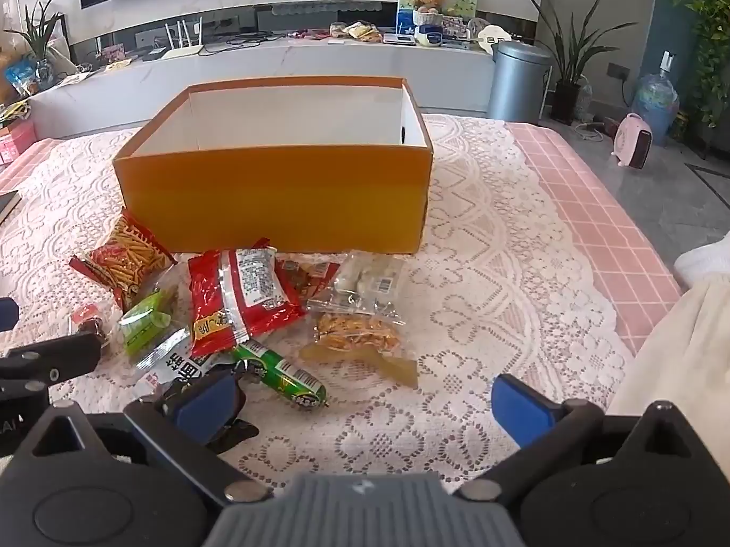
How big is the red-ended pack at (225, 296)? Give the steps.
Physical size ≈ 7.8 cm
Edges: (193, 310), (284, 273)
Size in the image = √((284 − 193)² + (310 − 273)²) = 98 px
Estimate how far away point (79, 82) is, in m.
1.427
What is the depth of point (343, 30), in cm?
163.2
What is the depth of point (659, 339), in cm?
28.6
